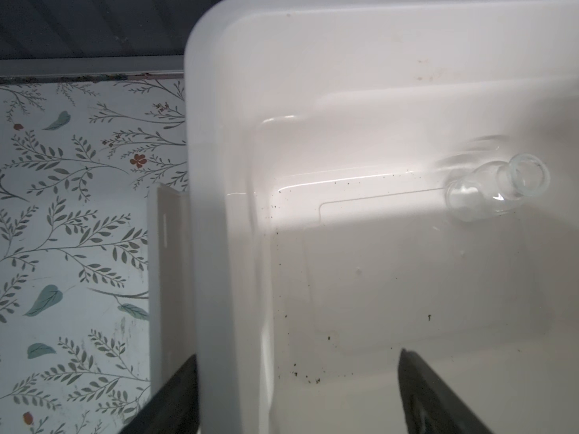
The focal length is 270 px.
Please determine how far apart pixel (342, 313) and pixel (161, 400) are. (Unit: inches)
Roughly 8 in.
which one closer to camera, pixel (353, 394) or pixel (161, 400)?
Pixel (161, 400).
From this vantage point, how far off is pixel (23, 427) in inches?
Roughly 9 in.
How far are pixel (19, 84) and pixel (63, 162) from each other in inches?
Roughly 4 in.
Which is nearer to the camera, would you say: pixel (19, 84) or pixel (342, 313)?
Pixel (342, 313).
Find the distance between pixel (462, 97) and the camera. (Unit: inches)
Roughly 7 in.
